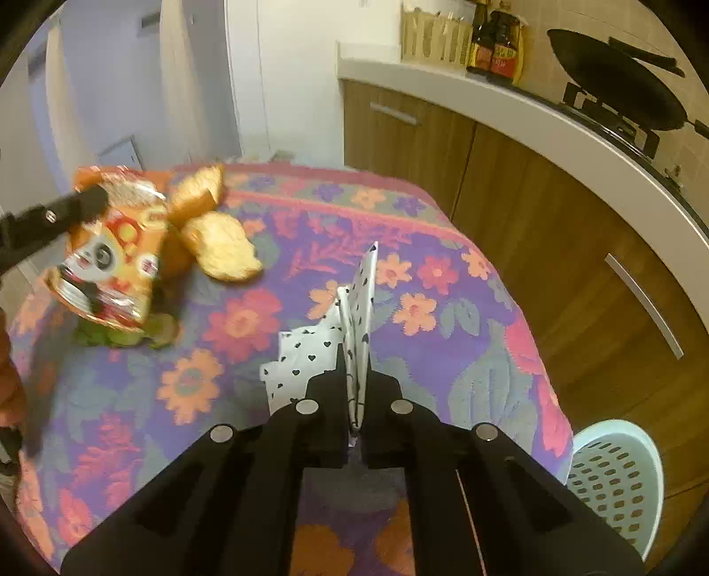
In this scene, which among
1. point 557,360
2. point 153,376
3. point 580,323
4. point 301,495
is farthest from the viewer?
point 557,360

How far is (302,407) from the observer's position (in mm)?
76

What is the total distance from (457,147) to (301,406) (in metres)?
0.381

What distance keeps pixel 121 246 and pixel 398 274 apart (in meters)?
0.169

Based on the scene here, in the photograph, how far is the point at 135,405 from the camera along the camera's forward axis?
0.112m

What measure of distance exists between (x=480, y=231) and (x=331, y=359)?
1.076 ft

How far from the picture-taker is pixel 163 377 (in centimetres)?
12.6

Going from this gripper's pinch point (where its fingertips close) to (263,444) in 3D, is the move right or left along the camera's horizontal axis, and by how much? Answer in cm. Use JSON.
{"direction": "left", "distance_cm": 2.5}

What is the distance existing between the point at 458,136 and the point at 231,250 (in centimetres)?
32.8

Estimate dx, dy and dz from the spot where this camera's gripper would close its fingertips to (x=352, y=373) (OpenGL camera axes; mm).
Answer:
(-1, 5, 33)

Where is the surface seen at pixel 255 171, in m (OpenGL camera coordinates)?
(-0.112, 0.133, -0.277)

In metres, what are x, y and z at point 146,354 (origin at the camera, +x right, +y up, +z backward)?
(-0.133, -0.043, -0.134)

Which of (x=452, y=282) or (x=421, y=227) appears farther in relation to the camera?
(x=421, y=227)

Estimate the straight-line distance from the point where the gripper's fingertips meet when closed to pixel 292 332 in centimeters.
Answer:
4.0

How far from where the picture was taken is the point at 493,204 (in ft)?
1.043

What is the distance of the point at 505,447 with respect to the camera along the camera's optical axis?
0.057 meters

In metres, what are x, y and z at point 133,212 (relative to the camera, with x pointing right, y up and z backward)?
(-0.123, 0.042, -0.112)

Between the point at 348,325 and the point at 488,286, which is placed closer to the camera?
the point at 348,325

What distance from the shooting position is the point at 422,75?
0.303m

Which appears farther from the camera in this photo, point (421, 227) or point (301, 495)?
point (421, 227)

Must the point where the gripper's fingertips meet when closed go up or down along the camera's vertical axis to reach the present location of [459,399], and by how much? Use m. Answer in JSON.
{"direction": "down", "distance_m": 0.019}

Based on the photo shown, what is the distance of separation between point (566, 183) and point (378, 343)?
0.258 m

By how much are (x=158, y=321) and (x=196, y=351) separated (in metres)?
0.034

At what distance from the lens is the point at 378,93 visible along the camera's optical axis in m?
0.421

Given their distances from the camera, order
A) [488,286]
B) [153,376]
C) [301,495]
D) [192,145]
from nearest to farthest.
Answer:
[301,495] < [153,376] < [488,286] < [192,145]

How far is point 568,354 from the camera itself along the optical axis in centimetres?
26.7

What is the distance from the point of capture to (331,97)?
52.8 cm
